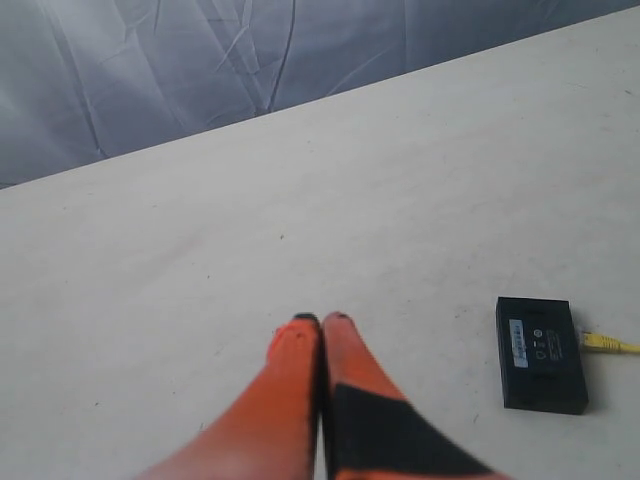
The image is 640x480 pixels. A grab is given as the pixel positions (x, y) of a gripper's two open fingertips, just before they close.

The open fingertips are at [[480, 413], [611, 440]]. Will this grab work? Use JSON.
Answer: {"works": false, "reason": "slips"}

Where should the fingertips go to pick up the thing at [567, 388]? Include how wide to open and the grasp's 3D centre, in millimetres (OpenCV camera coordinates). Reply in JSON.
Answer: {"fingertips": [[483, 353], [589, 361]], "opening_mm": 76, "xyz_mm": [167, 107, 382]}

